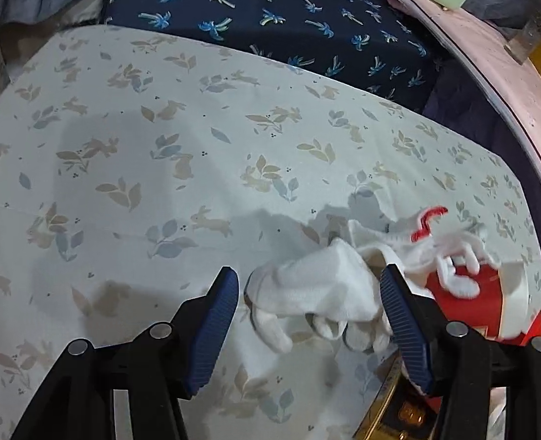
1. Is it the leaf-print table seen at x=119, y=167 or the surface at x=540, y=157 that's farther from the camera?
the surface at x=540, y=157
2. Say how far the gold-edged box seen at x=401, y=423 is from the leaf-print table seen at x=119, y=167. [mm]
262 millimetres
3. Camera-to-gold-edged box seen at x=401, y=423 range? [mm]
155 millimetres
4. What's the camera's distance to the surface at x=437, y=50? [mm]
542 millimetres
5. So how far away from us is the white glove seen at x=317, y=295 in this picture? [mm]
155 millimetres
